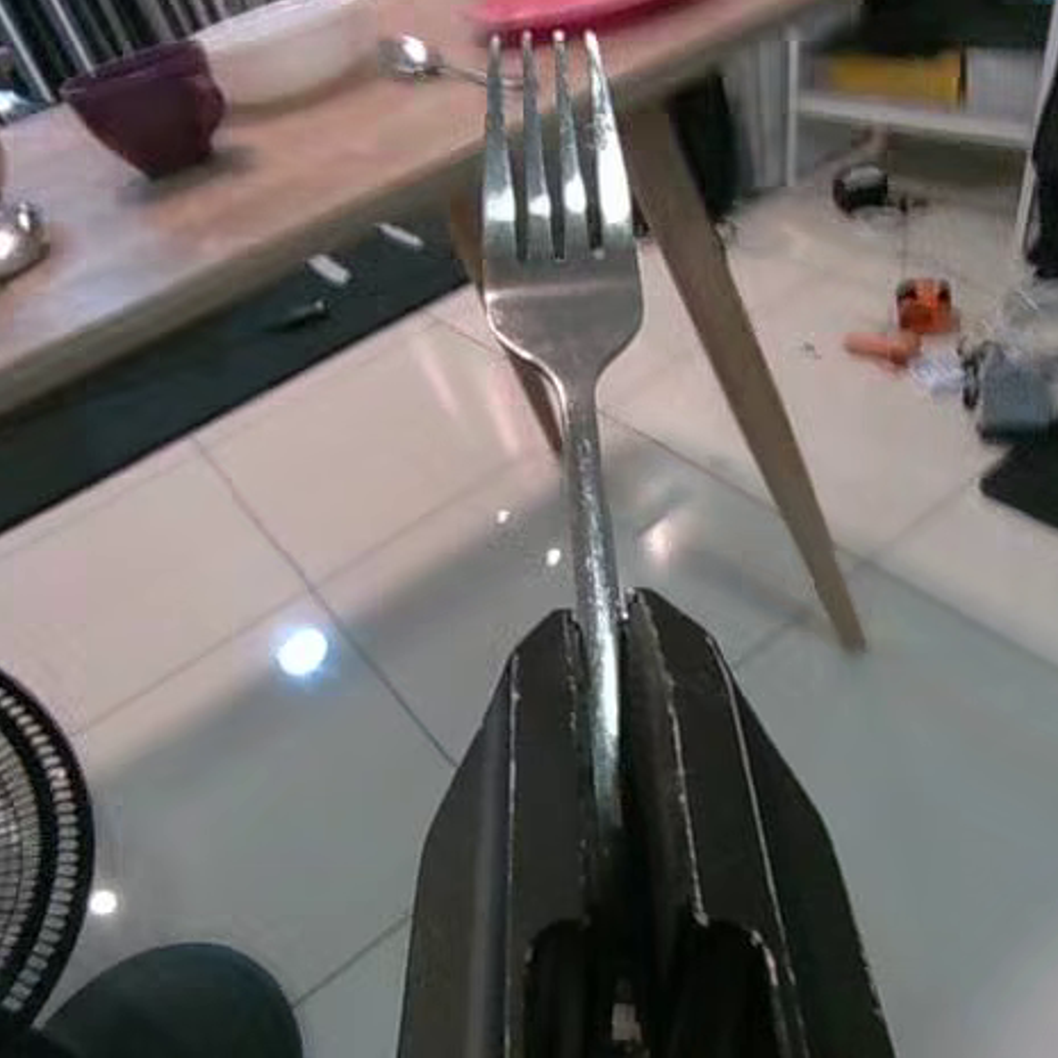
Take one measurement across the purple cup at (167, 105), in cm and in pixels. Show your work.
True span ≈ 7.7 cm
Edges: (96, 138), (214, 85)
Span in the image = sqrt((214 - 96)^2 + (138 - 85)^2) = 129 px
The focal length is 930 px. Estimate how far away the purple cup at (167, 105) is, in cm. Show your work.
Distance from the camera = focal length * true span / span in the image = 930 * 7.7 / 129 = 55.5 cm
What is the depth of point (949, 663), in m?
0.968
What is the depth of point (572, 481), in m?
0.119
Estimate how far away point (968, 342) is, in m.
1.374
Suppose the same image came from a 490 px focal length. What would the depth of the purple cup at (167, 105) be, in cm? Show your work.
Distance from the camera = focal length * true span / span in the image = 490 * 7.7 / 129 = 29.2 cm
